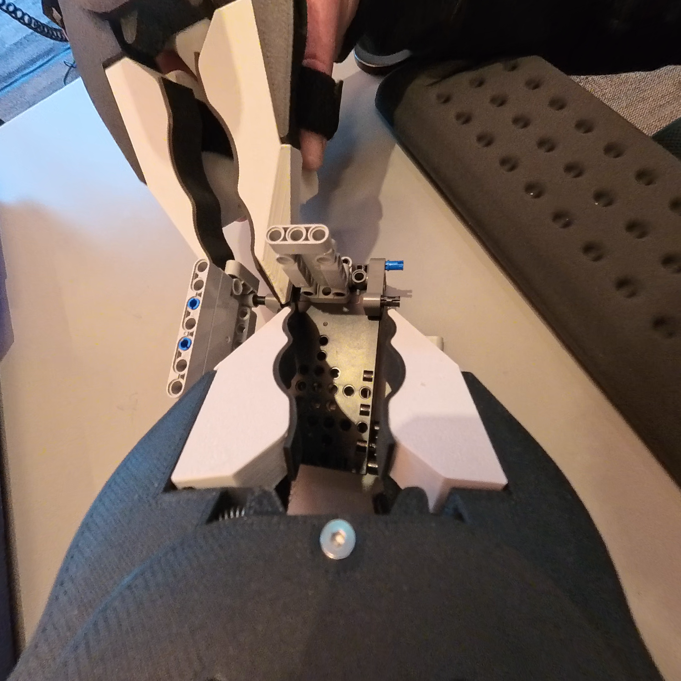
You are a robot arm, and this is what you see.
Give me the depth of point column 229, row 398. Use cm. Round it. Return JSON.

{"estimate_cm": 8}

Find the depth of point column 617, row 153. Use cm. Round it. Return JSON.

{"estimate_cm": 15}

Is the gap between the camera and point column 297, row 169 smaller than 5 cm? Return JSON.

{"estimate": false}

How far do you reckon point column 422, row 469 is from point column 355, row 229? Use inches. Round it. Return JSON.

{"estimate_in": 6}

